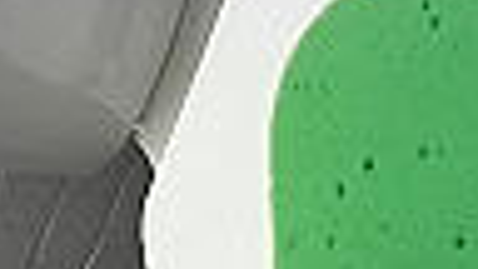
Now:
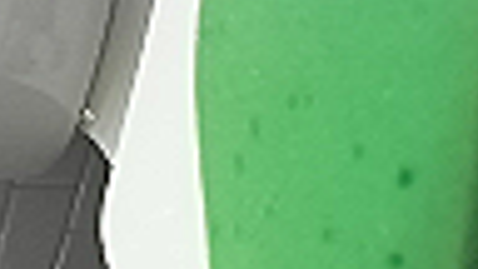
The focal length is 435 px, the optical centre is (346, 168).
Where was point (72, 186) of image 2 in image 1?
[112, 190]
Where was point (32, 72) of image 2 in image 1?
[99, 87]
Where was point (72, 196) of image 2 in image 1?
[112, 198]
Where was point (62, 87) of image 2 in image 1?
[121, 101]
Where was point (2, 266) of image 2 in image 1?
[44, 253]
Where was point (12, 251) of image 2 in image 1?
[54, 241]
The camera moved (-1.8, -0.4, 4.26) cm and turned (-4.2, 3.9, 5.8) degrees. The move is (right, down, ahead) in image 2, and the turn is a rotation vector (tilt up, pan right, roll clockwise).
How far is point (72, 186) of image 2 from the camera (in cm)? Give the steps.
Same point in image 1: (112, 190)
Lens distortion: small
Corrected for the turn = (112, 190) rotated by (4.2, -3.9, -5.8) degrees = (75, 184)
Parallax in x = 75 − 72 = 3 px, too small to triangulate
Estimated depth ≈ 61.8 cm
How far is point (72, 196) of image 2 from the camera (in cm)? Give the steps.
Same point in image 1: (112, 198)
Lens distortion: small
Corrected for the turn = (112, 198) rotated by (4.2, -3.9, -5.8) degrees = (76, 193)
Parallax in x = 76 − 72 = 4 px, too small to triangulate
Estimated depth ≈ 62.6 cm
